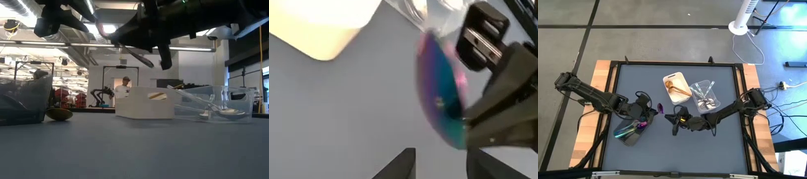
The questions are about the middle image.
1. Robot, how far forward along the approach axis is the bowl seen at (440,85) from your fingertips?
For the fingertips to be even with the bowl seen at (440,85), the arm must advance 24 mm.
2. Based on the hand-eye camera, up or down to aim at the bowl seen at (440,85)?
Seen from the hand camera, aiming at the bowl seen at (440,85) calls for a shift up.
